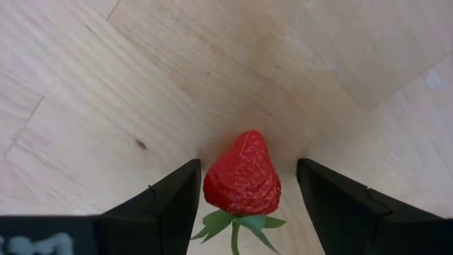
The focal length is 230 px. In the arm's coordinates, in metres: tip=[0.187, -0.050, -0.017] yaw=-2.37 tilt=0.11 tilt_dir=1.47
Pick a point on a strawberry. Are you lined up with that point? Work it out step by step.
Strawberry: at (243, 176)
Spot straight below the gripper: (249, 167)
Offset right in the picture ≈ -0.003 m
Offset up in the picture ≈ 0.011 m (measured in the arm's xy plane; from this camera angle, the point appears below the landing spot)
Picture right, in the arm's axes = (cos(yaw), sin(yaw)) = (cos(-2.37), sin(-2.37)) = (-0.717, -0.697)
Picture up, in the arm's axes = (-sin(yaw), cos(yaw)) = (0.697, -0.717)
Move = offset right * picture right + offset up * picture up = -0.003 * (-0.717, -0.697) + 0.011 * (0.697, -0.717) = (0.010, -0.006) m
Goal = tip + move = (0.187, -0.050) + (0.010, -0.006) = (0.197, -0.056) m
Length of the move = sqrt(0.010^2 + (-0.006)^2) = 0.012 m
Lined up (within 0.02 m)? 0.012 < 0.02, so yes
